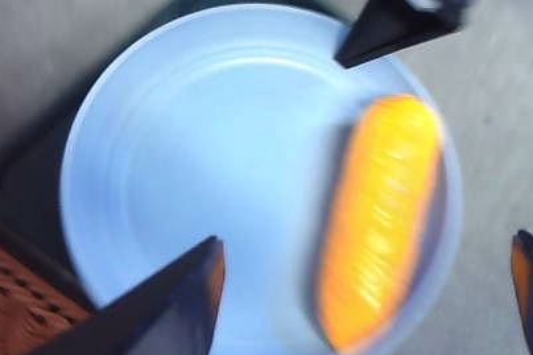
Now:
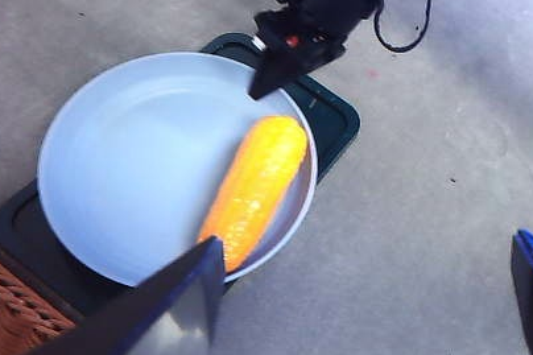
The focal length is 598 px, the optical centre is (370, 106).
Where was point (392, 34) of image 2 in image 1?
out of view
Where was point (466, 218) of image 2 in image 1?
[503, 163]
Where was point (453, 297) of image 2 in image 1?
[490, 251]
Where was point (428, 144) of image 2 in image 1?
[459, 80]
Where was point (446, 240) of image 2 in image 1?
[482, 188]
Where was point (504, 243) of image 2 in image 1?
out of view
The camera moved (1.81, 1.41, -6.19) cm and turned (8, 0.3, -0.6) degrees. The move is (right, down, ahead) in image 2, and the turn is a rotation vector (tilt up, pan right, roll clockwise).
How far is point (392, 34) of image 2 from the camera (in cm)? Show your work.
In image 1: out of view, so can't triangulate
Estimated depth ≈ 65.0 cm
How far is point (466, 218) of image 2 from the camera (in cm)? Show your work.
In image 1: (503, 163)
Lens distortion: small
With the camera's turn undone = (503, 163) rotated by (-8, -0.3, 0.6) degrees = (502, 250)
Parallax in x = 502 − 466 = 36 px
Pixels from centre = 502 − 370 = 132 px
Depth = (focal length × move right − pixels from centre × move ahead) / parallax = (598 × 1.81 − 132 × (-6.19)) / 36 = (1082.38 − (-817.08)) / 36 = 1899.46 / 36 = 52.8 cm
